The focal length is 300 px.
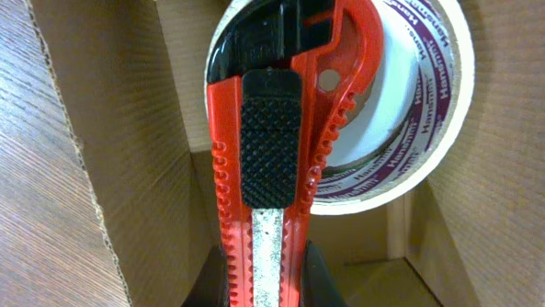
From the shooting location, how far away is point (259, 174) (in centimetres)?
7.4

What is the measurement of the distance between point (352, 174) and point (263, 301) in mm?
70

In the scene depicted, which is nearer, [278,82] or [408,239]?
[278,82]

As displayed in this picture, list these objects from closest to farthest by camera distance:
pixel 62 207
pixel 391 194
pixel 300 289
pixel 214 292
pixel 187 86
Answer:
pixel 214 292, pixel 300 289, pixel 391 194, pixel 187 86, pixel 62 207

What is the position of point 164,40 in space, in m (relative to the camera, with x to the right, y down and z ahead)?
(-0.061, -0.063, 0.165)

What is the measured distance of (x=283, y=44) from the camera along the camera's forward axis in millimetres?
70

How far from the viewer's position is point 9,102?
6.81 inches

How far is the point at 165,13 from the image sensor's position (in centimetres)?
16.2

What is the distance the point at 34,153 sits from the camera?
0.18 meters

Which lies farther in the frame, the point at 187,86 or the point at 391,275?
the point at 391,275

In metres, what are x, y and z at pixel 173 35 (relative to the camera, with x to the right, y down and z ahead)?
(-0.056, -0.066, 0.165)

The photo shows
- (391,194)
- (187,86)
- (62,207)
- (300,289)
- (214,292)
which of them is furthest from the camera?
(62,207)

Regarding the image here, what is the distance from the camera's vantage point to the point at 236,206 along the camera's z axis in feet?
0.26

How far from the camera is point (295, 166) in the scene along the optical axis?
0.07 metres

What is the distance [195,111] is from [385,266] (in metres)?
0.17

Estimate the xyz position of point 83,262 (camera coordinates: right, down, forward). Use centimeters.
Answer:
(-13.4, 7.7, 20.7)

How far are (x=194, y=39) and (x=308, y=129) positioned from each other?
4.74 inches

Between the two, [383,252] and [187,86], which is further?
[383,252]

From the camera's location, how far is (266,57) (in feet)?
0.23

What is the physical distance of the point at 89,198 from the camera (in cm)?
19.2

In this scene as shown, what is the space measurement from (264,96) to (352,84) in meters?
0.02

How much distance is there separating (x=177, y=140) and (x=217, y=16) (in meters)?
0.07

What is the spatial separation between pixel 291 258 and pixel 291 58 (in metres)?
0.05
